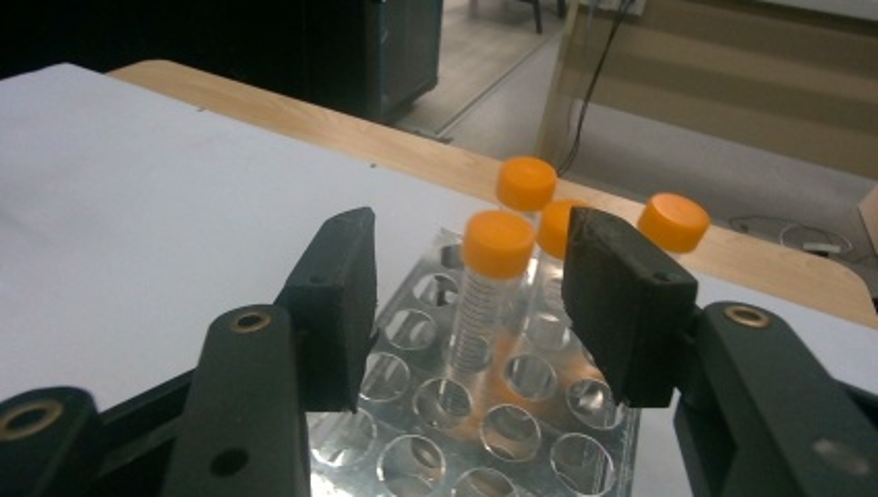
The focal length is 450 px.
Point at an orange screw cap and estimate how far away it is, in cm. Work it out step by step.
Position in the image: (529, 179)
Endpoints: (498, 184), (555, 184)
Apparent span = 555 - 498 = 57 px
Physical span ≈ 2.0 cm
Depth = focal length · physical span / apparent span = 450 · 2.0 / 57 = 15.8 cm
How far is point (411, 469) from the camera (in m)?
0.14
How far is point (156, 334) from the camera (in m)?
0.25
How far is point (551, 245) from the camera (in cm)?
14.1
